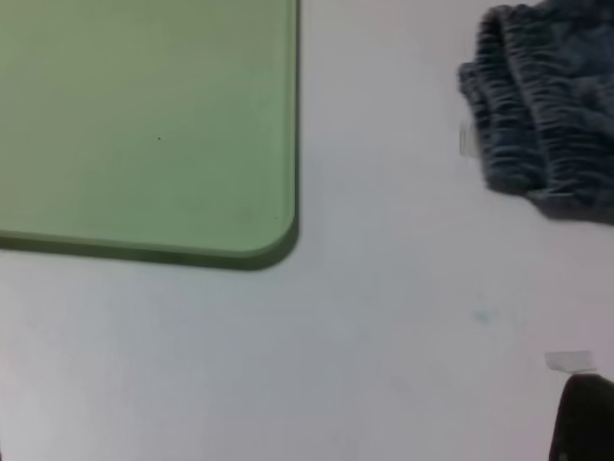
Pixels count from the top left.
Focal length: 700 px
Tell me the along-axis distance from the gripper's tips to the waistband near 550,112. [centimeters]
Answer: Around 34.8 cm.
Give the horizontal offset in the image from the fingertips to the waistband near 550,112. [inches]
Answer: 7.5 in to the right.
